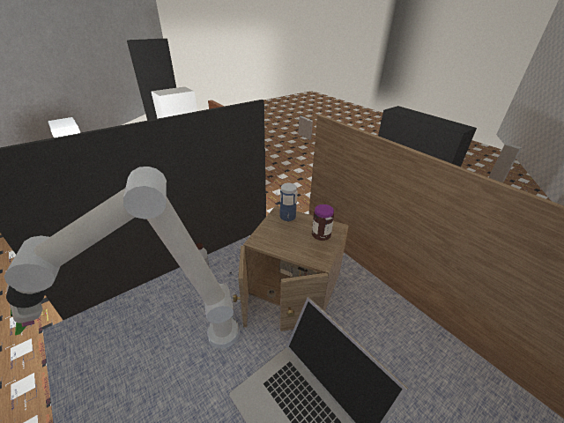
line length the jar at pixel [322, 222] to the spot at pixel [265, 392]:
57cm.
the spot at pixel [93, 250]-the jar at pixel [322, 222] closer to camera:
The jar at pixel [322, 222].
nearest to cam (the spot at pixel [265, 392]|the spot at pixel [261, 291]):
The spot at pixel [265, 392].
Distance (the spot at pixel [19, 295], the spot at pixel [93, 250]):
75cm.
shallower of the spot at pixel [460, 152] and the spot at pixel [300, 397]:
The spot at pixel [300, 397].
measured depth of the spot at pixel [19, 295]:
66cm.
